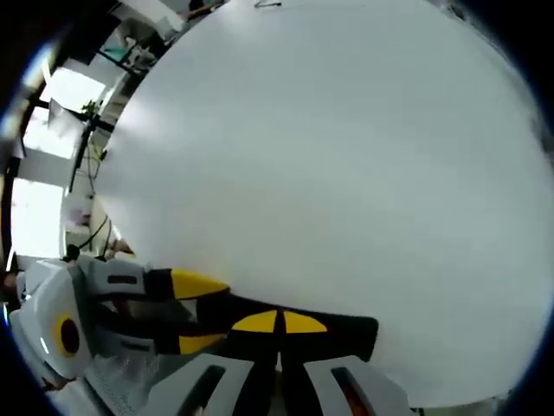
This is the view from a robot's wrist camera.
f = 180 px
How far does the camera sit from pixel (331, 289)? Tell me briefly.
The depth is 123 mm.

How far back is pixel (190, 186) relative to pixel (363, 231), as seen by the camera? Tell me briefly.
59 mm more distance.

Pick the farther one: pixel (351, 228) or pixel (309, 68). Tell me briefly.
The farther one is pixel (309, 68).

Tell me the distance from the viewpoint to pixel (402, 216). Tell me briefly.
The depth is 111 mm.

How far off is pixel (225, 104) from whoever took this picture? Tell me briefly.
About 179 mm.

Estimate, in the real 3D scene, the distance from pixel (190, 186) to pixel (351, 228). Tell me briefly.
Estimated: 164 mm.

